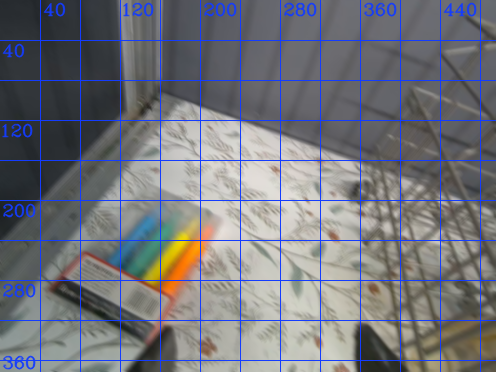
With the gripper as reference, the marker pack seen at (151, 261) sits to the left.
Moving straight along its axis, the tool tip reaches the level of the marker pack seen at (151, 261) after 5.6 inches.
